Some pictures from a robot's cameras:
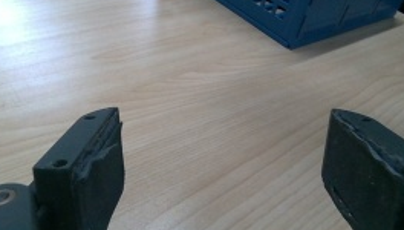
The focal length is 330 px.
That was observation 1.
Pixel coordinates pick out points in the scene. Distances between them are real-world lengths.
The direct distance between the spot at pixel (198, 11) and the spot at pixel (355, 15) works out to 0.196 m.
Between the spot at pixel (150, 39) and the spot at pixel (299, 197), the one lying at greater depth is the spot at pixel (150, 39).
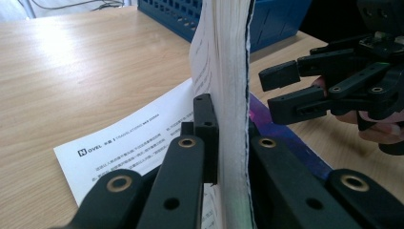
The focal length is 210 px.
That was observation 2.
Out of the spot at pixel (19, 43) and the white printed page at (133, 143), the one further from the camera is the spot at pixel (19, 43).
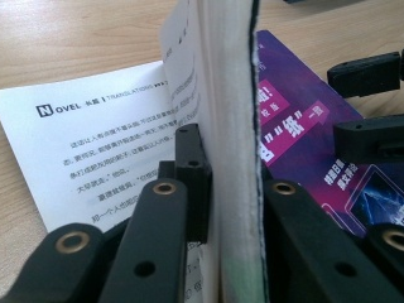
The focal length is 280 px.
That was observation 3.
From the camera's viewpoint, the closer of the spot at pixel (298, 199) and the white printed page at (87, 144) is the spot at pixel (298, 199).
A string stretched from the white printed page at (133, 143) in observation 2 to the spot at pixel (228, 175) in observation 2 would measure 0.151 m.
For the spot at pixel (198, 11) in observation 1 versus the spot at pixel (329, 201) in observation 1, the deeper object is the spot at pixel (198, 11) in observation 1.
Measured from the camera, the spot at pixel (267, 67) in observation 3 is 0.182 m away.
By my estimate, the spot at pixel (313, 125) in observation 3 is 0.163 m from the camera.
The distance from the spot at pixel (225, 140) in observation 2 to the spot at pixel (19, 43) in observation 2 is 0.363 m.
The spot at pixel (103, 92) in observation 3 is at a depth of 0.146 m.
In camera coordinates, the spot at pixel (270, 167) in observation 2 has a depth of 0.064 m.
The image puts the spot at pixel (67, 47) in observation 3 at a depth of 0.159 m.
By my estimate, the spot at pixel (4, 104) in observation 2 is 0.214 m from the camera.
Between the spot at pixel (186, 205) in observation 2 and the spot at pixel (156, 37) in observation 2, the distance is 0.359 m.
